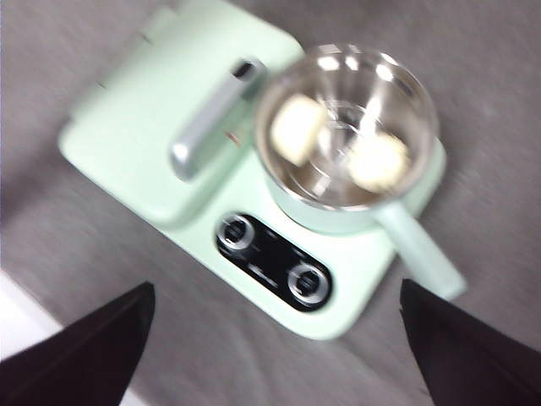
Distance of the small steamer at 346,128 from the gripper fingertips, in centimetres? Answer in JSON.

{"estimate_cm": 28.0}

